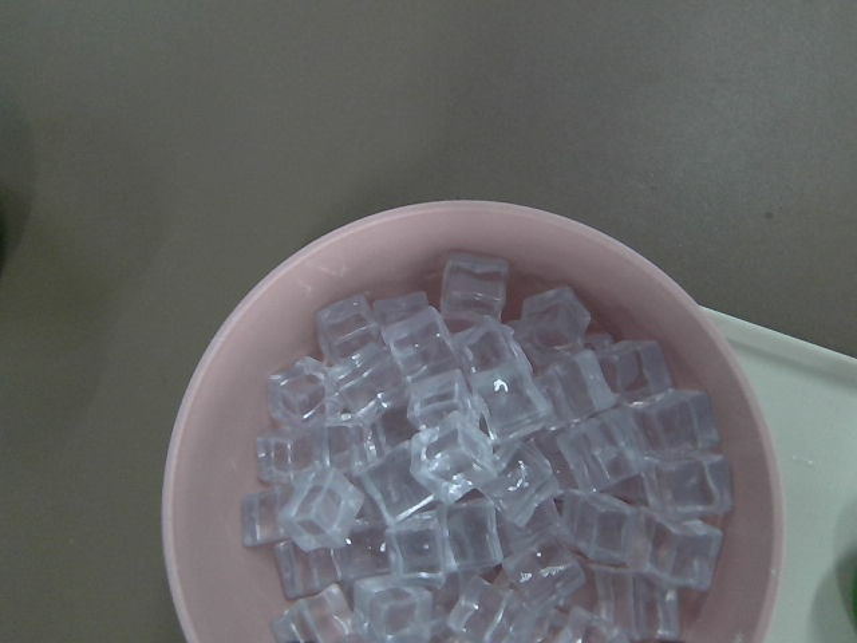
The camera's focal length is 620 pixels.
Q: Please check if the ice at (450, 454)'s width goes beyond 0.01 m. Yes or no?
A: yes
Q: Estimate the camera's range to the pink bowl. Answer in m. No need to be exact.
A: 0.23
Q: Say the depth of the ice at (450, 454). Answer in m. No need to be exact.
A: 0.22
